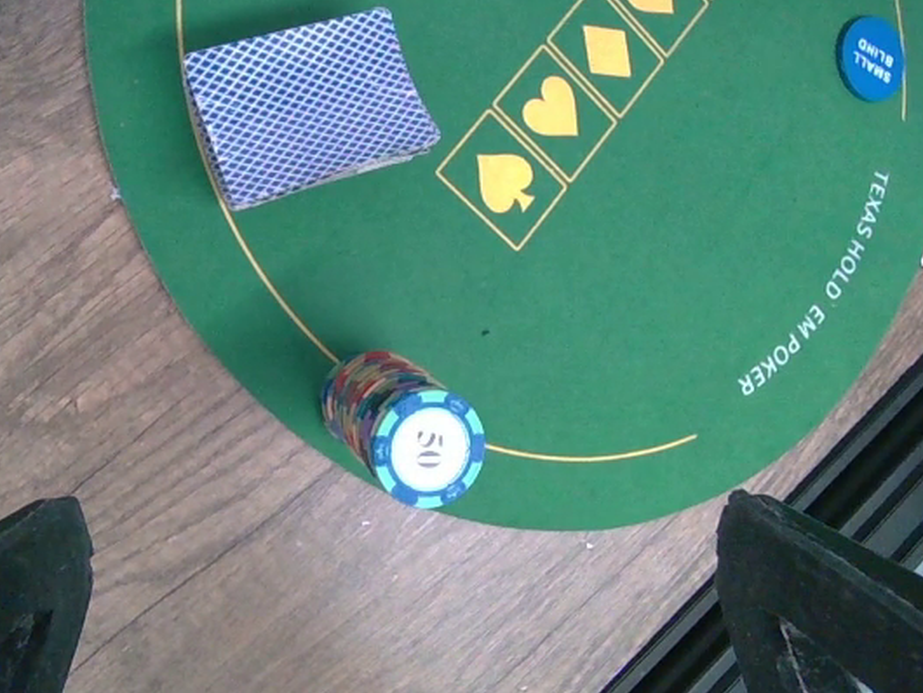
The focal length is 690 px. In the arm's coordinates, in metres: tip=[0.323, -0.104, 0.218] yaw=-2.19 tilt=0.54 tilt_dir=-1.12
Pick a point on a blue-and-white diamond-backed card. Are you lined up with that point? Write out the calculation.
Blue-and-white diamond-backed card: at (309, 107)
Going straight down, the gripper lands at: (269, 385)
Gap right in the image ≈ 0.012 m
Gap up in the image ≈ 0.113 m
Image right, in the arm's axes = (cos(yaw), sin(yaw)) = (cos(-2.19), sin(-2.19)) = (-0.580, -0.814)
Image up, in the arm's axes = (-sin(yaw), cos(yaw)) = (0.814, -0.580)
Move = gap right * image right + gap up * image up = 0.012 * (-0.580, -0.814) + 0.113 * (0.814, -0.580) = (0.085, -0.075) m
New position = tip + move = (0.323, -0.104) + (0.085, -0.075) = (0.408, -0.179) m
Distance to move = sqrt(0.085^2 + (-0.075)^2) = 0.113 m
Lined up (within 0.02 m)? 0.113 >= 0.02, so no
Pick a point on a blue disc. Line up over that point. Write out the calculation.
Blue disc: at (869, 47)
Going straight down, the gripper lands at: (269, 385)
Gap right in the image ≈ 0.346 m
Gap up in the image ≈ 0.184 m
Image right, in the arm's axes = (cos(yaw), sin(yaw)) = (cos(-2.19), sin(-2.19)) = (-0.580, -0.814)
Image up, in the arm's axes = (-sin(yaw), cos(yaw)) = (0.814, -0.580)
Move = gap right * image right + gap up * image up = 0.346 * (-0.580, -0.814) + 0.184 * (0.814, -0.580) = (-0.051, -0.388) m
New position = tip + move = (0.323, -0.104) + (-0.051, -0.388) = (0.272, -0.492) m
Distance to move = sqrt((-0.051)^2 + (-0.388)^2) = 0.391 m
Lined up before moving (within 0.02 m)? 0.391 >= 0.02, so no
